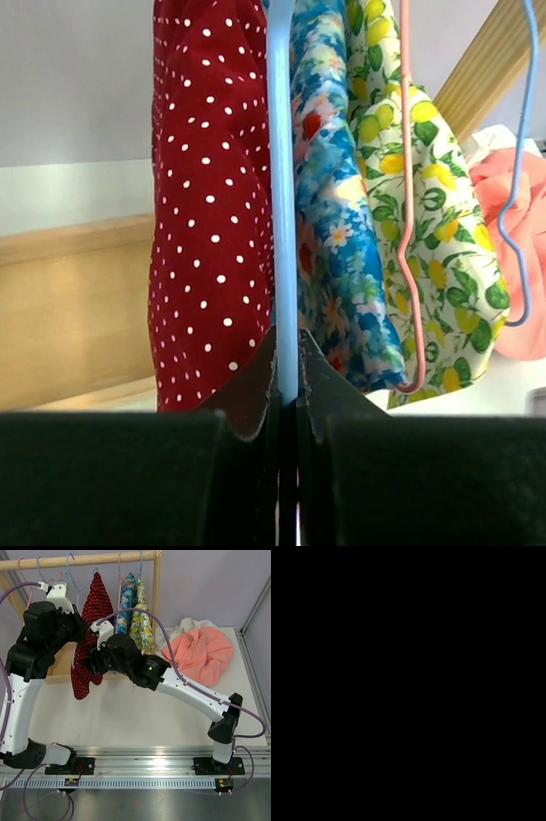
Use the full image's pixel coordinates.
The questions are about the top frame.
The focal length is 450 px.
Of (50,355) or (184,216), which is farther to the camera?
(50,355)

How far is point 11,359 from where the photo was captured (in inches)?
21.94

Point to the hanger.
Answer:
(284,171)

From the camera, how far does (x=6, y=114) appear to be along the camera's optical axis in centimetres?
58.7

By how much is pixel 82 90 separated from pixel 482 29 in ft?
1.558

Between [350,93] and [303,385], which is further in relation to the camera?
[350,93]

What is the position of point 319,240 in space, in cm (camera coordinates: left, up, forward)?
(-3.2, 2.3, 30.9)

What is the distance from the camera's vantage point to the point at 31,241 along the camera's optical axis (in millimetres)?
583

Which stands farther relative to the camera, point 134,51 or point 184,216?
point 134,51

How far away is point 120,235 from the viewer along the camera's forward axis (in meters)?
0.619

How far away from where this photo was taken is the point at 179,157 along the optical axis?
215mm

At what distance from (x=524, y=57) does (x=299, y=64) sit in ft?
0.524

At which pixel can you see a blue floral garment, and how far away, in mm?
(325, 205), 306 mm

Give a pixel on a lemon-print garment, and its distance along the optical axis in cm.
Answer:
(434, 228), 33.7 cm

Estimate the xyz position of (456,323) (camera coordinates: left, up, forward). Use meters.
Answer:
(-0.144, -0.040, 0.338)

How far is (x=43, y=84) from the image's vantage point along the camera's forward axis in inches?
21.91

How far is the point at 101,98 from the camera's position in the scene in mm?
592

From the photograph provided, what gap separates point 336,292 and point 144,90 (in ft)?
1.459

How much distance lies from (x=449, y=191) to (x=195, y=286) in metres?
0.224

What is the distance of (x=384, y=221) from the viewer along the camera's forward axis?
14.50 inches
